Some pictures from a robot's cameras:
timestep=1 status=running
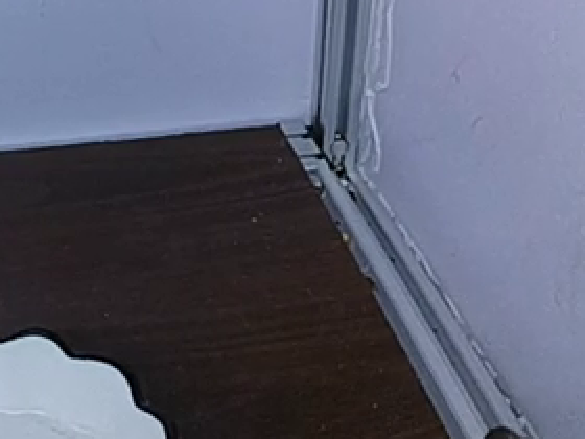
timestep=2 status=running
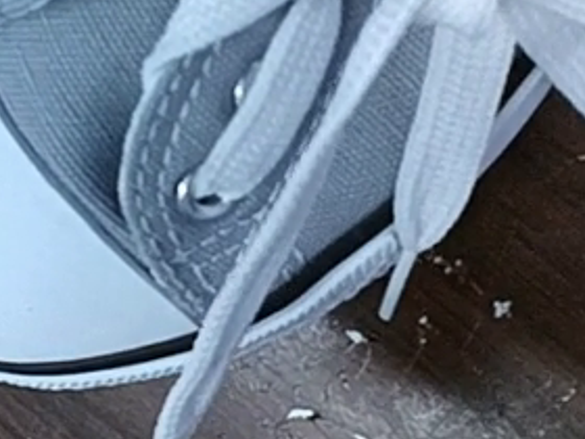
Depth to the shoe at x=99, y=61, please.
0.090 m, roughly.
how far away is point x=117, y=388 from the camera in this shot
About 0.159 m.
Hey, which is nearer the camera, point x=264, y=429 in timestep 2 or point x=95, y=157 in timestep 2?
It looks like point x=95, y=157 in timestep 2 is nearer.
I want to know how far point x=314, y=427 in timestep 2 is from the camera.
Roughly 0.147 m.
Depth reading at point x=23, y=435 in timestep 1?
I'd say 0.264 m.
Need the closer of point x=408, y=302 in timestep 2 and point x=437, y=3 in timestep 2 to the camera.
Pretty sure it's point x=437, y=3 in timestep 2.
